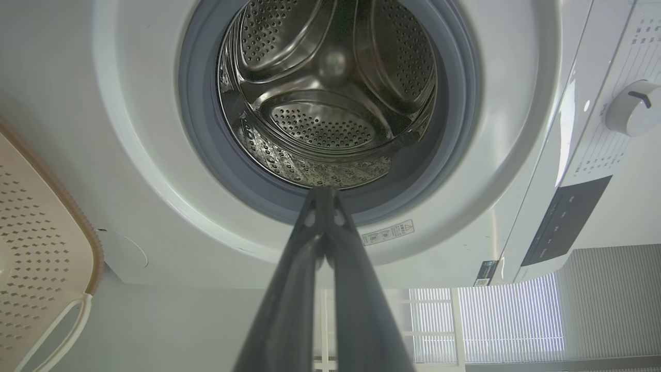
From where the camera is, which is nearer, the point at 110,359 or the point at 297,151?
the point at 110,359

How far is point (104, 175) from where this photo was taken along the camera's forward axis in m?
0.347

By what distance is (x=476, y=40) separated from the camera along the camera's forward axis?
0.244m

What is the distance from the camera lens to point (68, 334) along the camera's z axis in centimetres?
29.3

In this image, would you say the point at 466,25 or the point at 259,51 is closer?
the point at 466,25

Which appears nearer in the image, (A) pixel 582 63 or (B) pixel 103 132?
(A) pixel 582 63

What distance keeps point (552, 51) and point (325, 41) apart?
1.541 ft

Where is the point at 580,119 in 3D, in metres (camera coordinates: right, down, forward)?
(0.276, -0.067, 0.265)

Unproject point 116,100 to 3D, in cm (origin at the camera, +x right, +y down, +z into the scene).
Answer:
(-25.3, -9.6, 29.5)

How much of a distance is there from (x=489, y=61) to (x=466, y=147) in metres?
0.098

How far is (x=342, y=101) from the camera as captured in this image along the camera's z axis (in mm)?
681

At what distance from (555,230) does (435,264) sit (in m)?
0.179

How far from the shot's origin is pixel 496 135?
29.4cm

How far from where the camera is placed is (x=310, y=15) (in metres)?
0.574

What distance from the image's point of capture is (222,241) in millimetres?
404

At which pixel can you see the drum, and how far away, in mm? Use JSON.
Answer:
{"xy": [330, 104], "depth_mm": 687}

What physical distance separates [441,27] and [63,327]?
57.5cm

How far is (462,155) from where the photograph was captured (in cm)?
31.2
